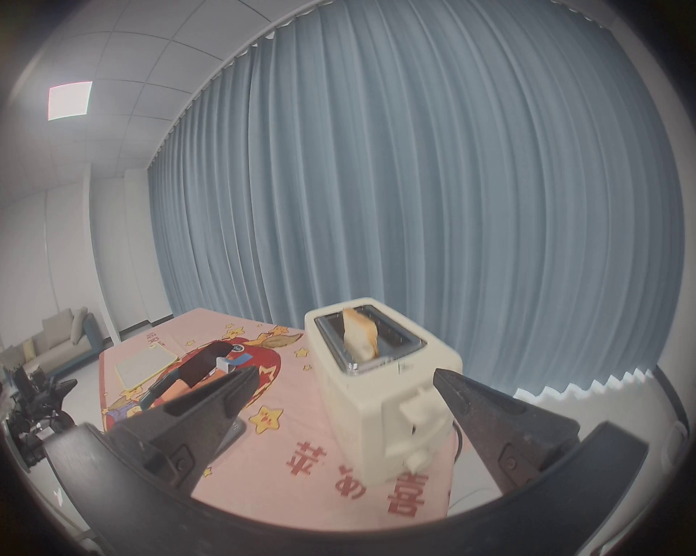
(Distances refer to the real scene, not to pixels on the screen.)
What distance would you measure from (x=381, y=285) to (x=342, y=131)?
2.729 feet

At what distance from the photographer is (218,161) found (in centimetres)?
120.0

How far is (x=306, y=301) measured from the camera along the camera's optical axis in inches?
48.07

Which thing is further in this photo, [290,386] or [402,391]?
[290,386]

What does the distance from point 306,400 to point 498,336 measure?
96.4 centimetres

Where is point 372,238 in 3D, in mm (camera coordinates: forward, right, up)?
(900, 117, 192)

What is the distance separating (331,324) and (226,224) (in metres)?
1.513

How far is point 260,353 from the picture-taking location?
0.455m

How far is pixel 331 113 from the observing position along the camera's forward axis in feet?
2.581

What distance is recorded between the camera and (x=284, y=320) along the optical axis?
4.293ft

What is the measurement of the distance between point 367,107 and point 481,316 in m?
1.191

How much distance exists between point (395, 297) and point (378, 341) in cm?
78.1

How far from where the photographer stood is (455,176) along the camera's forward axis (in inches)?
28.01

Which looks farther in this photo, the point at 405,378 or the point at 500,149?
the point at 500,149

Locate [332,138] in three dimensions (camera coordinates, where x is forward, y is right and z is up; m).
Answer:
(0.819, -0.078, 0.710)

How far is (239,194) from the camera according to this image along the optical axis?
116.4cm

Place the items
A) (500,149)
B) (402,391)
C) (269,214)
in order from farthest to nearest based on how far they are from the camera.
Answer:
(269,214)
(500,149)
(402,391)

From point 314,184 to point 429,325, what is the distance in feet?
3.174

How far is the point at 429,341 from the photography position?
0.620ft

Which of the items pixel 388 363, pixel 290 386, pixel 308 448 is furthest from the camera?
pixel 290 386

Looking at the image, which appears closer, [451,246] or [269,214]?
[451,246]

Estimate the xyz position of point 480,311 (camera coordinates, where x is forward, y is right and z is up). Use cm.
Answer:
(82.4, 66.4, -17.0)

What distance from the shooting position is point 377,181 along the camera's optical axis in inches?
32.23
